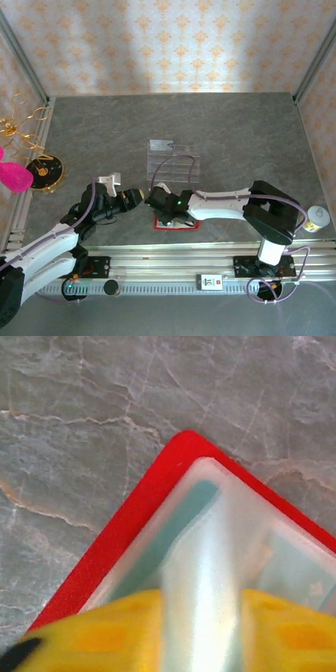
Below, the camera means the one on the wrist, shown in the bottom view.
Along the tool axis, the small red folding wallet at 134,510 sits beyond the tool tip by 0.017 meters.
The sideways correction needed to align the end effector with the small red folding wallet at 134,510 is 0.022 meters left.
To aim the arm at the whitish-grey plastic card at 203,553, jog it 0.000 meters right and 0.016 meters up.
